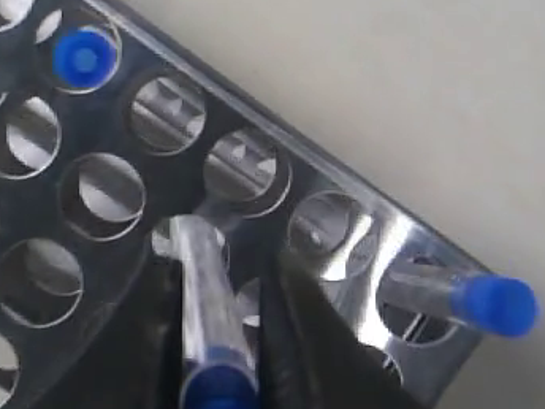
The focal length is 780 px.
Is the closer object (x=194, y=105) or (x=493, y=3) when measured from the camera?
(x=194, y=105)

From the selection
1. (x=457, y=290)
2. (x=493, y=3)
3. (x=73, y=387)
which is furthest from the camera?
(x=493, y=3)

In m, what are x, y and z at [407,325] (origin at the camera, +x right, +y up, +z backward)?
(0.033, -0.029, -0.198)

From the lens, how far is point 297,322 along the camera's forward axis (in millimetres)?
98

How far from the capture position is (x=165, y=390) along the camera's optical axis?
3.56 inches

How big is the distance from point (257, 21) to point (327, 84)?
3.4 centimetres

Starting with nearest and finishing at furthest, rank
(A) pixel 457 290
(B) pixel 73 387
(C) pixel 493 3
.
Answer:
(B) pixel 73 387 → (A) pixel 457 290 → (C) pixel 493 3

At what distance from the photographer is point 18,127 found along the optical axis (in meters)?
0.190

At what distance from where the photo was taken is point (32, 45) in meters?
0.186

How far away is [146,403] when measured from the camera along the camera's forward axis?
0.263 feet

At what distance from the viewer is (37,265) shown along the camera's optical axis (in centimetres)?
19.7

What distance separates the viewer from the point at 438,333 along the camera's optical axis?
0.650 feet

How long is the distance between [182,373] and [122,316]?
16mm

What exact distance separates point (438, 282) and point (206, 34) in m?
0.131

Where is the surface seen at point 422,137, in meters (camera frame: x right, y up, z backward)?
(0.053, 0.024, -0.281)

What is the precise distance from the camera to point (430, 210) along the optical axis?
0.284 meters

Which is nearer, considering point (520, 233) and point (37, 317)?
point (37, 317)

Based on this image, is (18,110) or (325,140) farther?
(325,140)

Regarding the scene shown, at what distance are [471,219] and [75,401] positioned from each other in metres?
0.225

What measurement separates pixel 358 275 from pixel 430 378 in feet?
0.096

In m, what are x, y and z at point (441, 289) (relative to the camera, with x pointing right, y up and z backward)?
(0.038, -0.019, -0.183)

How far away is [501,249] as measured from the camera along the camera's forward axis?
287 millimetres

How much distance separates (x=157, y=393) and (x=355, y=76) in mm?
208
